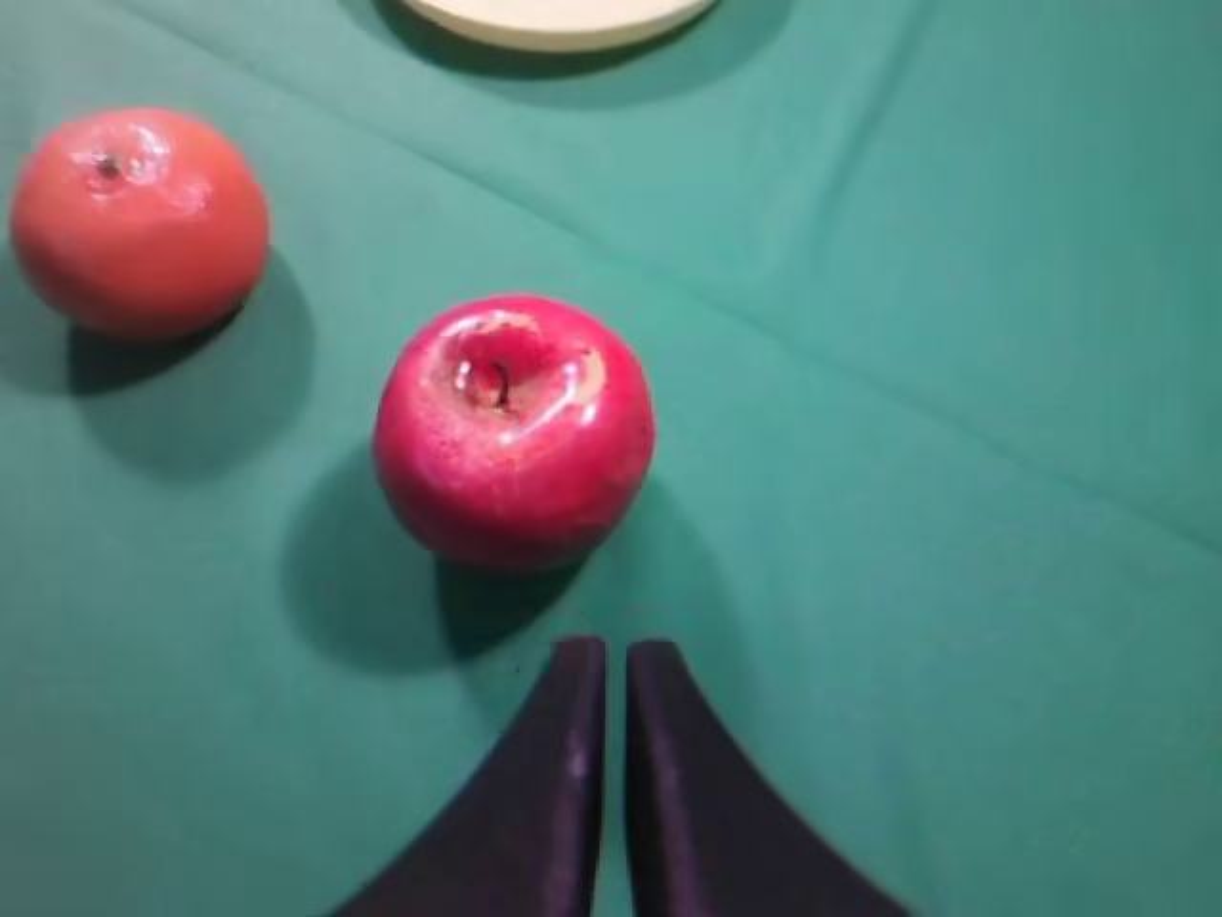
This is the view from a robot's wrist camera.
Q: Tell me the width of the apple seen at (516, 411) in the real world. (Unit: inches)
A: Something like 3 in.
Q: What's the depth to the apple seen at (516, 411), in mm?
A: Depth: 242 mm.
